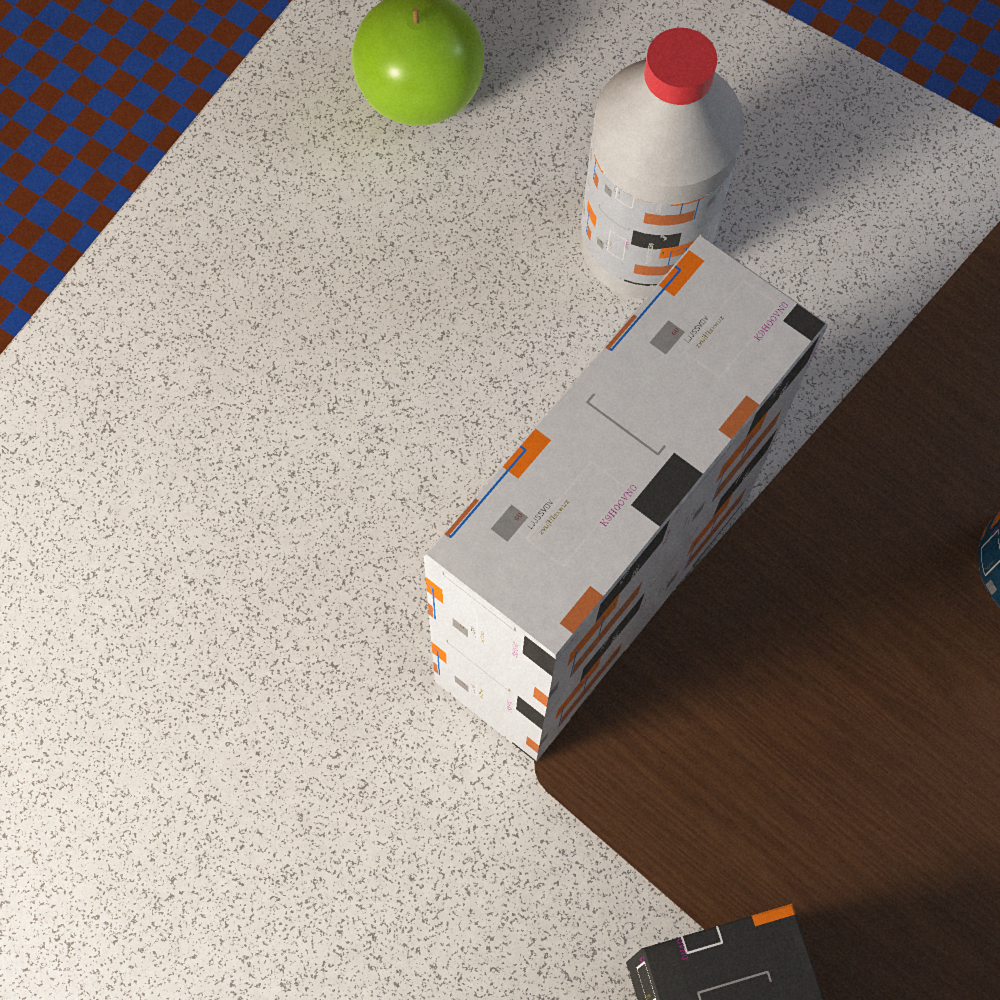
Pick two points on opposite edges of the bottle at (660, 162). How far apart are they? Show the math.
Physical size ≈ 6.5 cm
Edge pixels: (590, 153), (732, 172)
Size in the image = sqrt((732 - 590)^2 + (172 - 153)^2) = 143 px
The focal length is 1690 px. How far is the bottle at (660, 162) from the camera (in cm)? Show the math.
Distance from the camera = focal length * physical size / size in the image = 1690 * 6.5 / 143 = 76.8 cm
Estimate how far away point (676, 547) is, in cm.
69.2
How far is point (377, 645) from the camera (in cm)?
79.5
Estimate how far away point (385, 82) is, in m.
0.84
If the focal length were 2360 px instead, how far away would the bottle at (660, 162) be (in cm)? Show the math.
Distance from the camera = focal length * physical size / size in the image = 2360 * 6.5 / 143 = 107.3 cm
